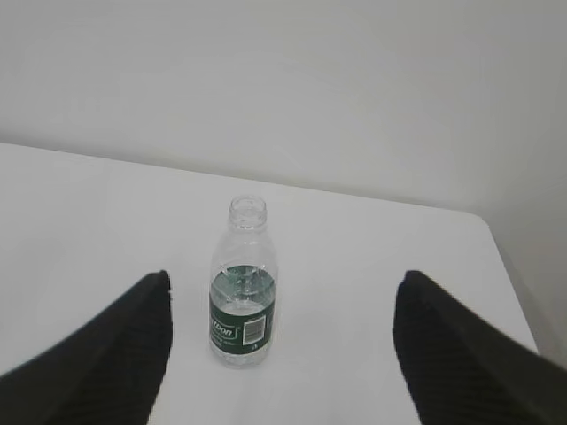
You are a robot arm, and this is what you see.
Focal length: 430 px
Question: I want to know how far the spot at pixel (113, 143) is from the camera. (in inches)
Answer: Measured from the camera, the spot at pixel (113, 143) is 28.3 in away.

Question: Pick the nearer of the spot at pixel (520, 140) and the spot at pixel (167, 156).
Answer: In the depth comparison of the spot at pixel (520, 140) and the spot at pixel (167, 156), the closer one is the spot at pixel (520, 140).

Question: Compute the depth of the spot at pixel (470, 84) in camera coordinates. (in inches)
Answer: The z-distance from the camera to the spot at pixel (470, 84) is 22.8 in.

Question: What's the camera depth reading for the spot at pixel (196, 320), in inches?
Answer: Seen from the camera, the spot at pixel (196, 320) lies at a depth of 18.1 in.

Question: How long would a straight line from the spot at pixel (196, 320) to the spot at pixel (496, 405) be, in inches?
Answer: The straight-line distance between the spot at pixel (196, 320) and the spot at pixel (496, 405) is 16.7 in.

